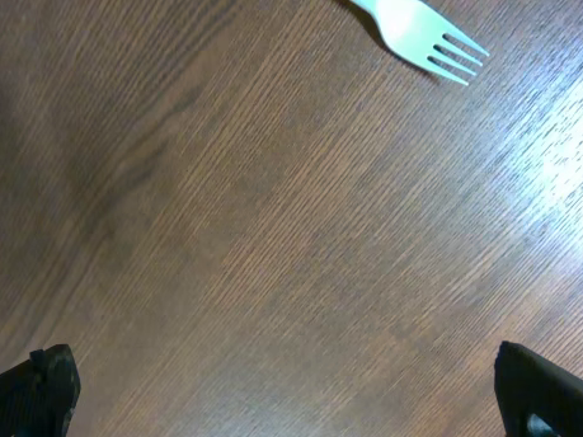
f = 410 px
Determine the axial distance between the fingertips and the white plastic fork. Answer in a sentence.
The white plastic fork lies ahead of the gripper tips, along the gripper axis, by 6.0 inches.
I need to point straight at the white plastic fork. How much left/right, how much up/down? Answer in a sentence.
For the TCP to aim directly at the white plastic fork, the required in-plane correction is 2.6 inches right and 2.8 inches up.
